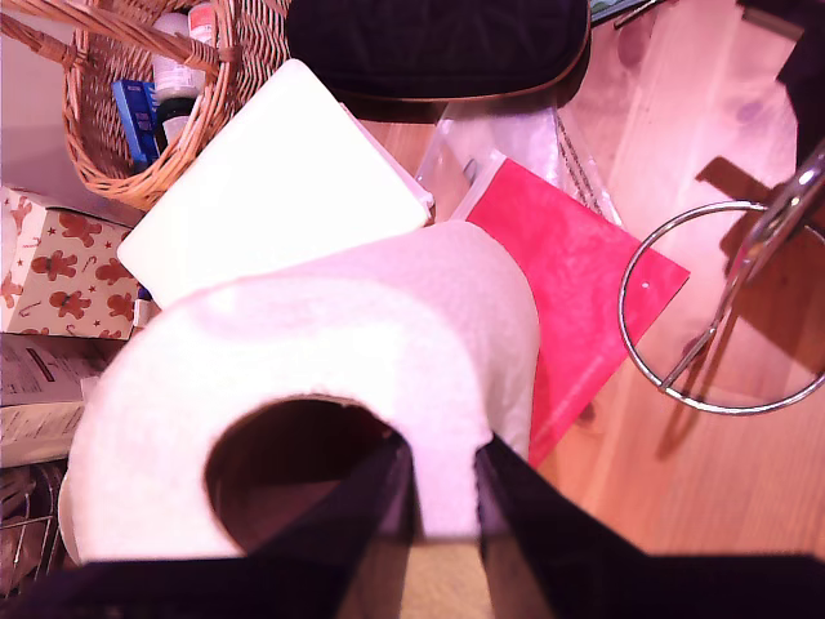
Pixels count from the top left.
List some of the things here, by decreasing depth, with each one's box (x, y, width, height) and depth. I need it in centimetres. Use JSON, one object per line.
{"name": "metal wire basket", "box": [0, 460, 66, 158], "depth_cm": 58.1}
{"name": "blue small box", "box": [112, 80, 47, 93], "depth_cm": 52.8}
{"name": "wicker basket", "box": [0, 0, 289, 210], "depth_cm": 52.3}
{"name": "white bottle", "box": [152, 13, 47, 90], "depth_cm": 52.1}
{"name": "white cardboard box", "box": [0, 333, 122, 135], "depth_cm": 52.0}
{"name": "gingerbread print box", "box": [0, 187, 138, 152], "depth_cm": 51.7}
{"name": "clear plastic bag", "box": [416, 92, 205, 134], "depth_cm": 46.2}
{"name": "white cardboard box", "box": [119, 59, 310, 249], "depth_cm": 42.5}
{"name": "red plastic envelope", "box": [467, 160, 221, 307], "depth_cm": 42.2}

